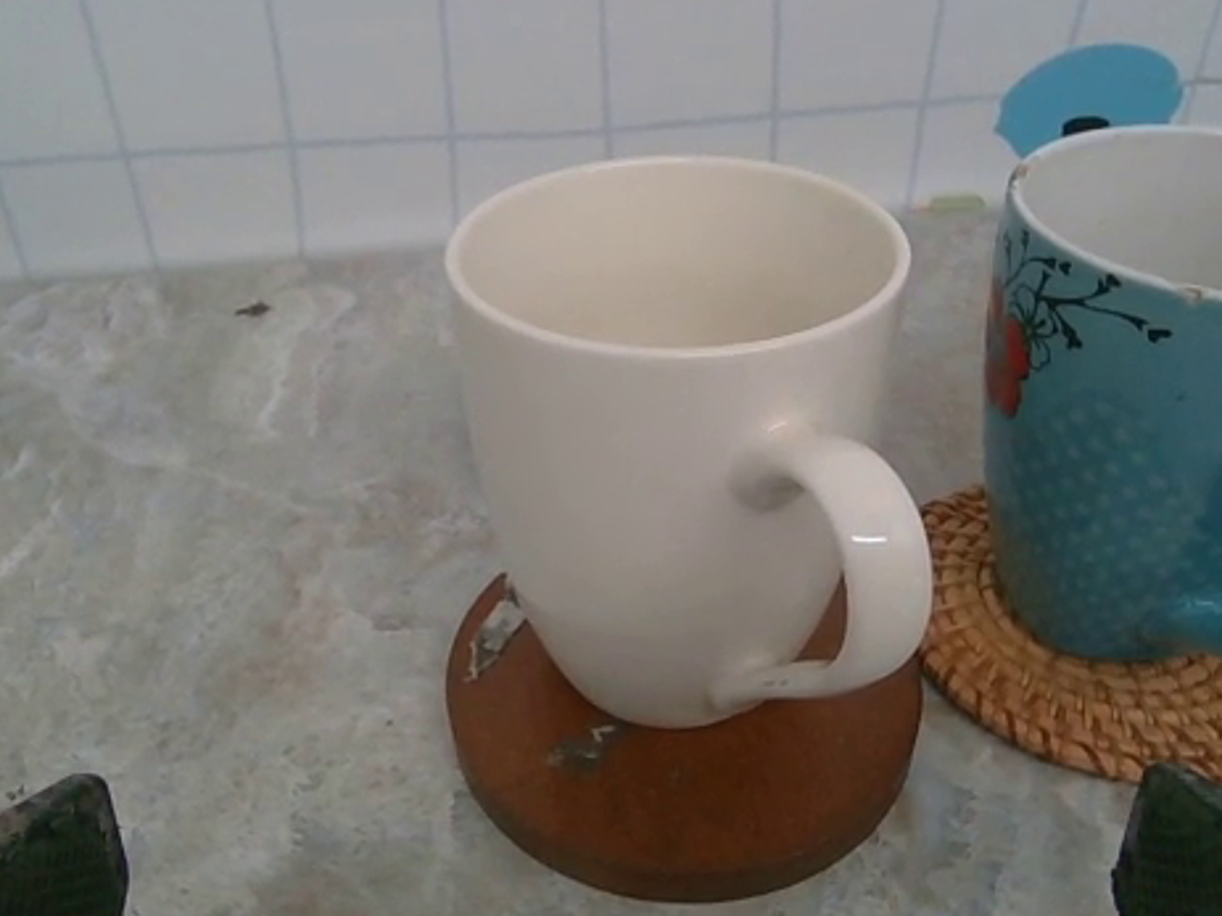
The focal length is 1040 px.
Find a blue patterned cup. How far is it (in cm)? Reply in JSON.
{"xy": [1215, 402], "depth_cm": 18.0}
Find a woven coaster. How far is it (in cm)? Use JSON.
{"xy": [1109, 692], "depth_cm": 23.6}
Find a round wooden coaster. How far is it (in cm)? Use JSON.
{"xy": [687, 772], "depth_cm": 21.7}
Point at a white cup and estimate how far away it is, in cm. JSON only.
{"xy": [674, 428], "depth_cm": 15.9}
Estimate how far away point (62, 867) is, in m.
0.086
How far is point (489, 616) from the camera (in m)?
0.259
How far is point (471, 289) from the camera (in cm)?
17.2
